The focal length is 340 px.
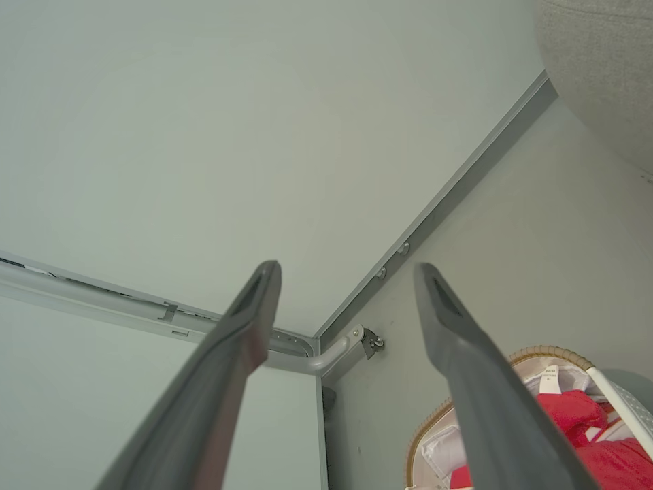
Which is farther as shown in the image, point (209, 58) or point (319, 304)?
point (319, 304)

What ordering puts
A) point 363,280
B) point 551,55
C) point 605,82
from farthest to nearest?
point 363,280 → point 551,55 → point 605,82

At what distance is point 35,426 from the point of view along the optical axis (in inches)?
21.08

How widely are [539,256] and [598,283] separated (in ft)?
0.34

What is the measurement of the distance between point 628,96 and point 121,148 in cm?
69.9

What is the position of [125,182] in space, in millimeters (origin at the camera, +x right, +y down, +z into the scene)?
(-387, -120, 644)

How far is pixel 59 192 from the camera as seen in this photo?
2.093 ft

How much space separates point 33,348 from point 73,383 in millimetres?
101

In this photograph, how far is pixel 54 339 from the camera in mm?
636

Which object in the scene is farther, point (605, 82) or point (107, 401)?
point (107, 401)

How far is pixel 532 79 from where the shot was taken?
57.8 cm

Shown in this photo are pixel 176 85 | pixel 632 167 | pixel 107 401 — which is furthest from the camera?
pixel 107 401

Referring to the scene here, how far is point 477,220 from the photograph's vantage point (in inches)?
27.19

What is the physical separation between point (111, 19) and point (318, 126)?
35.1cm

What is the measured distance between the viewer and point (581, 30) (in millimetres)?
242

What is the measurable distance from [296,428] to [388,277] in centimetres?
43.5

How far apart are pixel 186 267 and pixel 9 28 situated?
0.51 metres

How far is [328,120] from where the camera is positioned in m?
0.60

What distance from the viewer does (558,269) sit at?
0.50m

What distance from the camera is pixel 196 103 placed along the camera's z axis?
0.57 meters

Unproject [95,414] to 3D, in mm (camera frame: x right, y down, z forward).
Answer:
(-411, 303, 589)

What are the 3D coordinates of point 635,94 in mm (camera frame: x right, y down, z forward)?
(214, -105, 216)

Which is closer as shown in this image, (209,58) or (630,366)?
(630,366)
